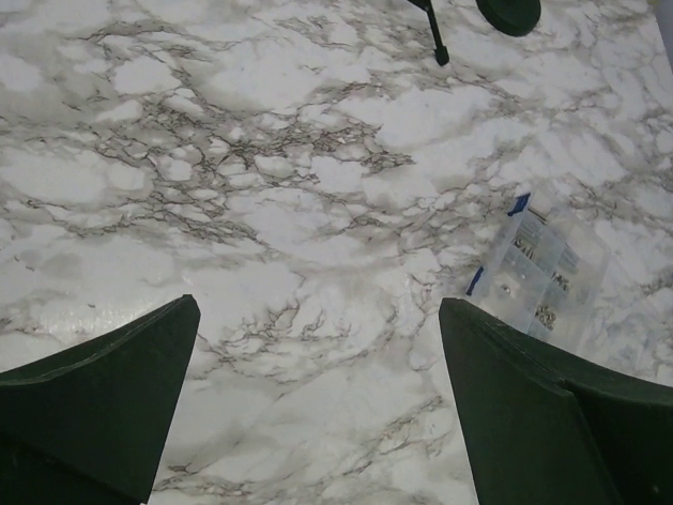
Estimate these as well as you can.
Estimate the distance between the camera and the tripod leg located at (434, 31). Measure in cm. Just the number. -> 51.2
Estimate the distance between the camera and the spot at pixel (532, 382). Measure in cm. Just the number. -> 8.0
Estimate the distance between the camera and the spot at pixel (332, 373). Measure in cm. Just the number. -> 39.6
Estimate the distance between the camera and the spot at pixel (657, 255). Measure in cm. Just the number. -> 60.0
